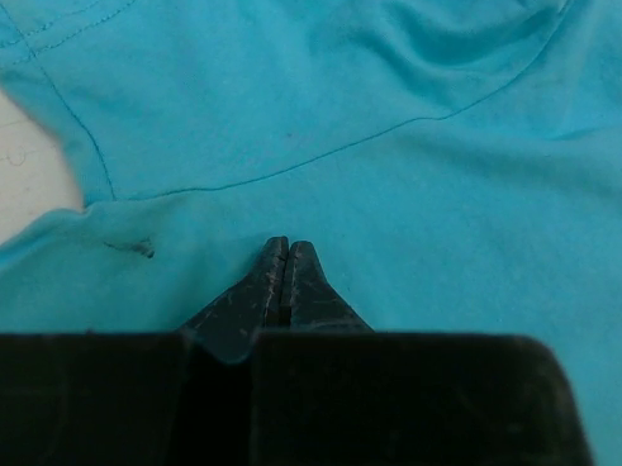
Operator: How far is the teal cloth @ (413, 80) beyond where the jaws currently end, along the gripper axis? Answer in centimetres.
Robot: 5.5 centimetres
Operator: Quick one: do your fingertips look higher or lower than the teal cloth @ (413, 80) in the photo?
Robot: lower
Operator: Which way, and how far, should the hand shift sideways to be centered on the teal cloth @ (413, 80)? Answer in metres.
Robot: right: 0.040 metres
